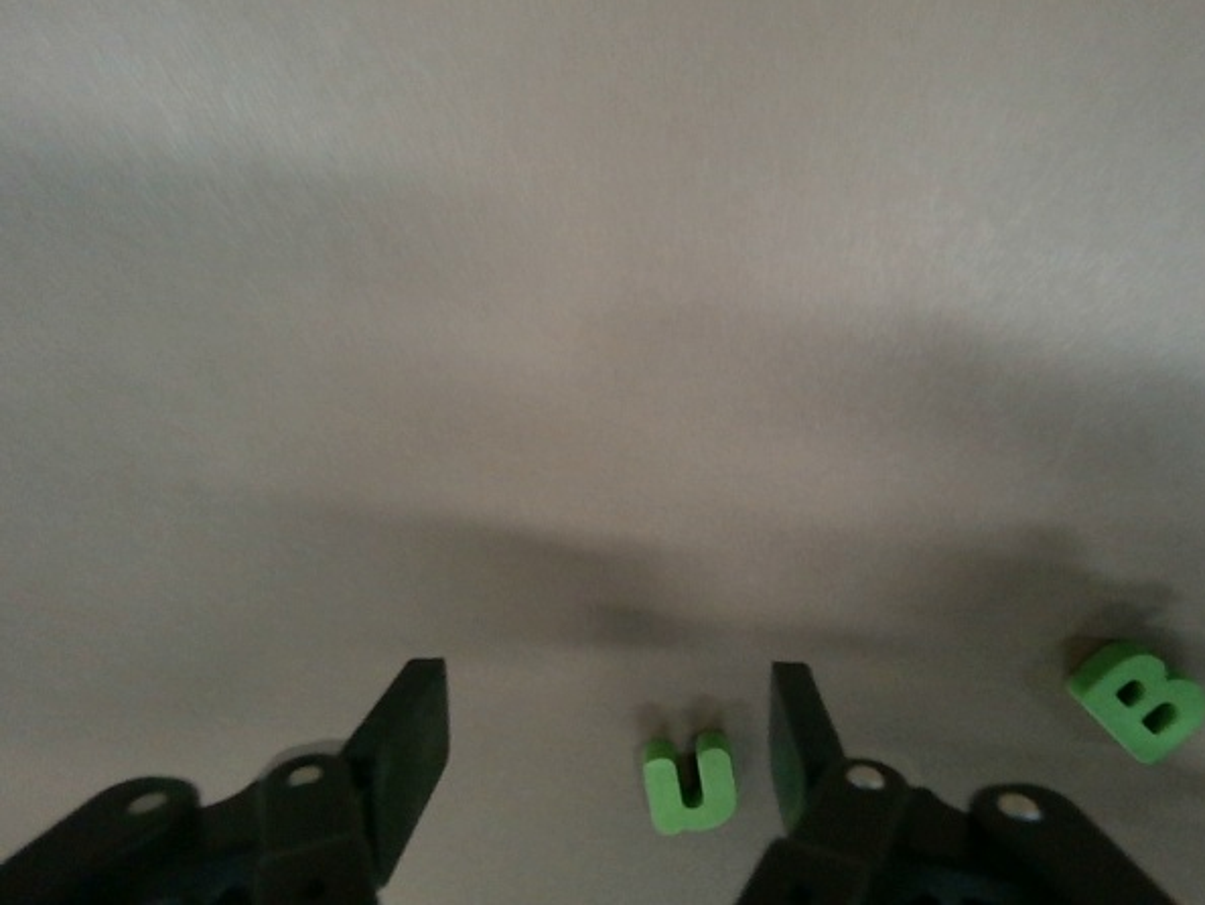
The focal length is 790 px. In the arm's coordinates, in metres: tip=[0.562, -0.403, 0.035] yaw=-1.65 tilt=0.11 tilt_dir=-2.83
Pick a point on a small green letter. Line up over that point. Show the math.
Small green letter: at (1151, 711)
Going straight down, the gripper lands at: (608, 639)
Offset right in the image ≈ 0.146 m
Offset up in the image ≈ -0.027 m
Image right, in the arm's axes = (cos(yaw), sin(yaw)) = (cos(-1.65), sin(-1.65)) = (-0.079, -0.997)
Image up, in the arm's axes = (-sin(yaw), cos(yaw)) = (0.997, -0.079)
Move = offset right × image right + offset up × image up = 0.146 × (-0.079, -0.997) + (-0.027) × (0.997, -0.079) = (-0.038, -0.143) m
Target = tip + move = (0.562, -0.403) + (-0.038, -0.143) = (0.524, -0.546) m
Distance to move = √((-0.038)² + (-0.143)²) = 0.148 m
Already lined up (within 0.02 m)? 0.148 ≥ 0.02, so no
